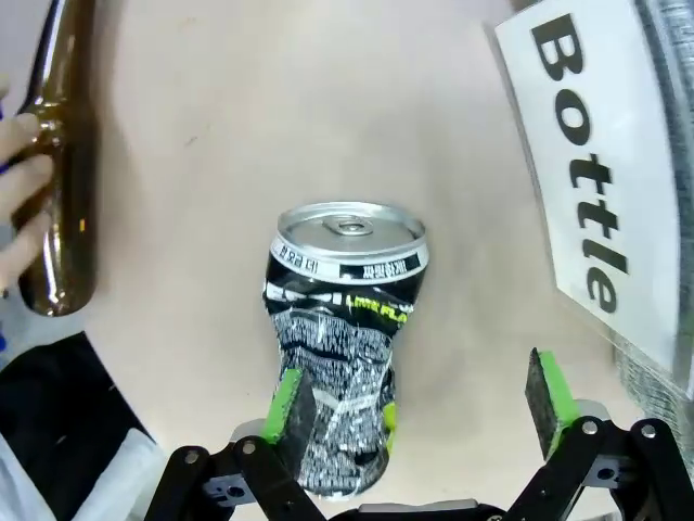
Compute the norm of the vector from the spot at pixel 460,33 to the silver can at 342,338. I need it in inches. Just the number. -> 4.9
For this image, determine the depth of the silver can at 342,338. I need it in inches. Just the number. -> 5.3
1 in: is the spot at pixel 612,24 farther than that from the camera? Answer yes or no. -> yes
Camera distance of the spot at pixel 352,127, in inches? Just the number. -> 6.1
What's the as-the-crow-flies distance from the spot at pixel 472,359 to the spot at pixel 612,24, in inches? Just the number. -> 6.1
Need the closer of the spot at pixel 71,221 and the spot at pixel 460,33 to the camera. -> spot at pixel 460,33
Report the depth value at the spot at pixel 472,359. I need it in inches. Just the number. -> 7.2
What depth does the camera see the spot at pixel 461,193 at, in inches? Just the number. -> 6.1
